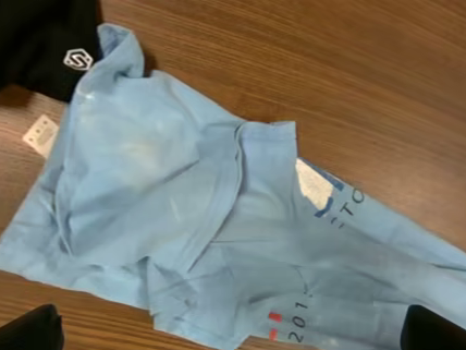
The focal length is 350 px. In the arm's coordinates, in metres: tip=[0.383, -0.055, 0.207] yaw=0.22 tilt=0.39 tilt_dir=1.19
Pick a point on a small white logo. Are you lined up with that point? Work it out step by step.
Small white logo: at (77, 60)
Spot straight below the gripper: (178, 204)
Offset right in the picture: about -0.073 m
Offset up in the picture: about 0.110 m
Picture right, in the arm's axes = (cos(yaw), sin(yaw)) = (cos(0.22), sin(0.22)) = (0.976, 0.218)
Picture up, in the arm's axes = (-sin(yaw), cos(yaw)) = (-0.218, 0.976)
Move = offset right * picture right + offset up * picture up = -0.073 * (0.976, 0.218) + 0.110 * (-0.218, 0.976) = (-0.095, 0.091) m
New position = tip + move = (0.383, -0.055) + (-0.095, 0.091) = (0.288, 0.036) m
Distance to move = sqrt((-0.095)^2 + 0.091^2) = 0.132 m
Lined up (within 0.02 m)? 0.132 >= 0.02, so no
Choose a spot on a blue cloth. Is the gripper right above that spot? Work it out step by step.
Blue cloth: at (180, 219)
Spot straight below the gripper: (178, 204)
Offset right in the picture: about 0.001 m
Offset up in the picture: about -0.011 m
Picture right, in the arm's axes = (cos(yaw), sin(yaw)) = (cos(0.22), sin(0.22)) = (0.976, 0.218)
Picture up, in the arm's axes = (-sin(yaw), cos(yaw)) = (-0.218, 0.976)
Move = offset right * picture right + offset up * picture up = 0.001 * (0.976, 0.218) + (-0.011) * (-0.218, 0.976) = (0.003, -0.011) m
New position = tip + move = (0.383, -0.055) + (0.003, -0.011) = (0.386, -0.066) m
Distance to move = sqrt(0.003^2 + (-0.011)^2) = 0.011 m
Lined up (within 0.02 m)? 0.011 < 0.02, so yes
